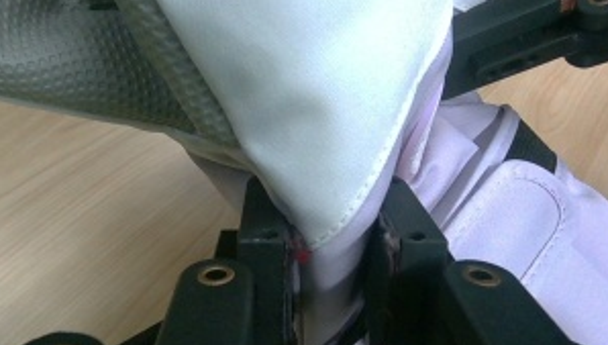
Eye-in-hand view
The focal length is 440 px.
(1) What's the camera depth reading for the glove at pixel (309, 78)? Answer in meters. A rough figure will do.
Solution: 0.07 meters
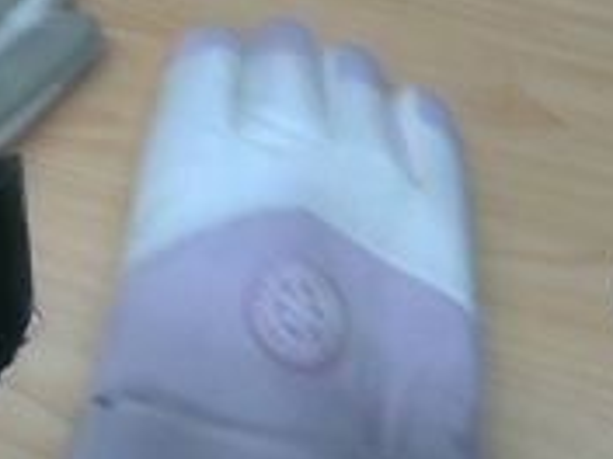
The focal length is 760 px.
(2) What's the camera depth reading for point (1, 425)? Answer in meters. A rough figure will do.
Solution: 0.21 meters
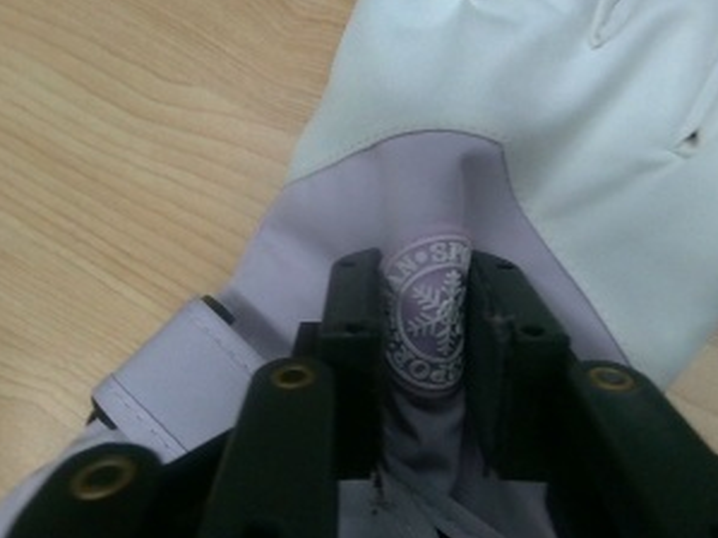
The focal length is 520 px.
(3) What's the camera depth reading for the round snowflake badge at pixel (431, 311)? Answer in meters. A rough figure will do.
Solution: 0.09 meters
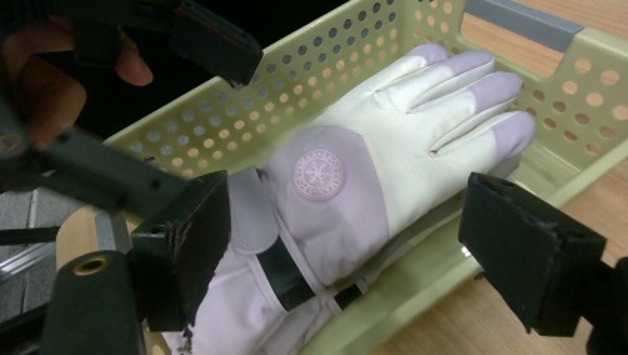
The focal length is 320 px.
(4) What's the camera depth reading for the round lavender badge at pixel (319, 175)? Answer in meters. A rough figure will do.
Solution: 0.18 meters
